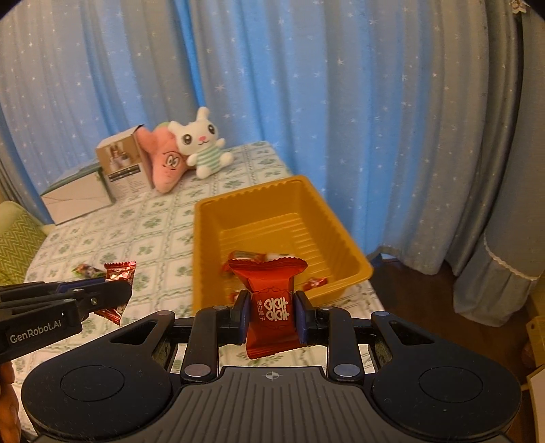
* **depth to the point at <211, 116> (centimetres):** 77.2
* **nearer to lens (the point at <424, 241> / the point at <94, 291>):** point at <94, 291>
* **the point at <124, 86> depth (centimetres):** 71.6
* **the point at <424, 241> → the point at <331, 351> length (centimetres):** 124.6
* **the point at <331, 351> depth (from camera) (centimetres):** 6.7
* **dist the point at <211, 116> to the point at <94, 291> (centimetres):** 77.9
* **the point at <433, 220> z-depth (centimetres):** 99.3
